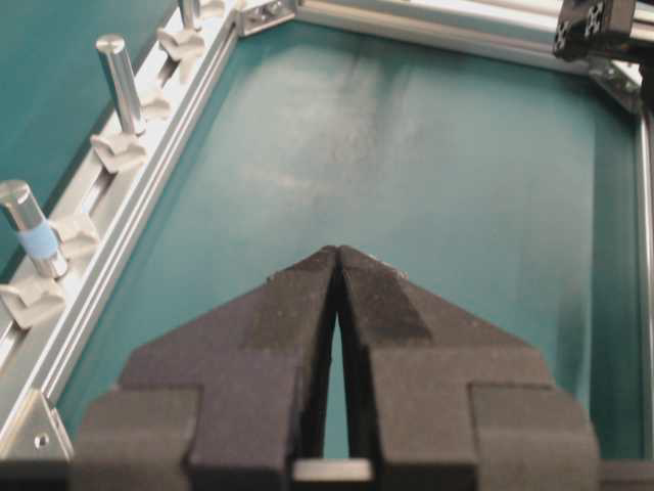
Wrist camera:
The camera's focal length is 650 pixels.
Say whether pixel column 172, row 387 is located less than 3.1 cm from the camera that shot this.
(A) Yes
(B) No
(B)
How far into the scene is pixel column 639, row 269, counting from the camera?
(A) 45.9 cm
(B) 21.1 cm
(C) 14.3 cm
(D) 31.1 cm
(D)
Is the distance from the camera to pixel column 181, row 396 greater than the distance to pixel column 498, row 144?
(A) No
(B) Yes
(A)
